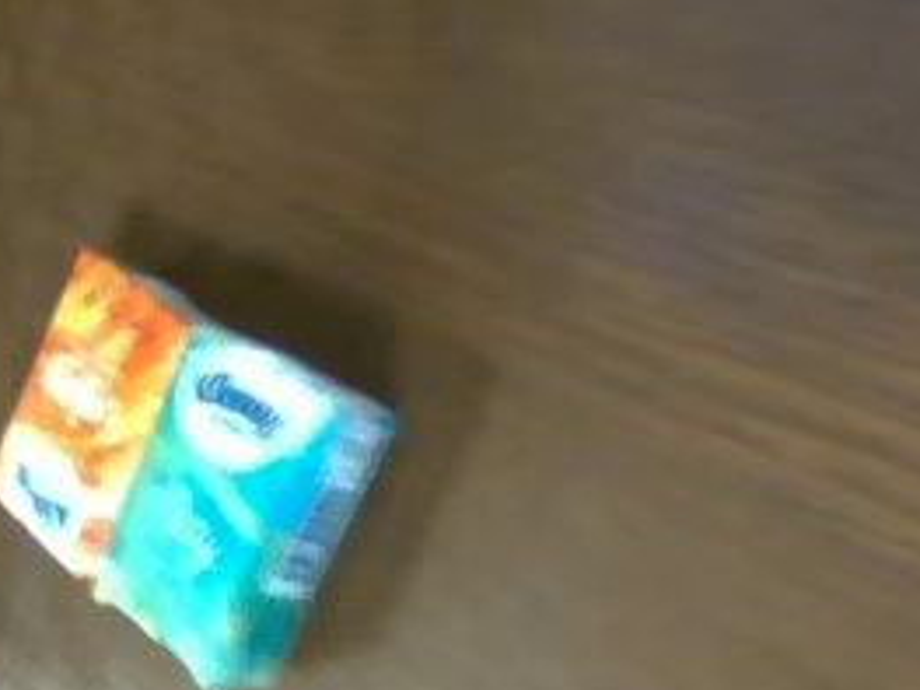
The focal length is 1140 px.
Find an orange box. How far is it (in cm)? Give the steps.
Location: (110, 352)
Edge pixels: (39, 534), (138, 276)
Apparent size = √((138 - 39)² + (534 - 276)²) = 276 px
Actual size ≈ 7.5 cm
Distance = focal length × actual size / apparent size = 1140 × 7.5 / 276 = 31.0 cm
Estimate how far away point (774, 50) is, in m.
0.231
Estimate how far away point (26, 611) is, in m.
0.349
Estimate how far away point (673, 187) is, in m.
0.241
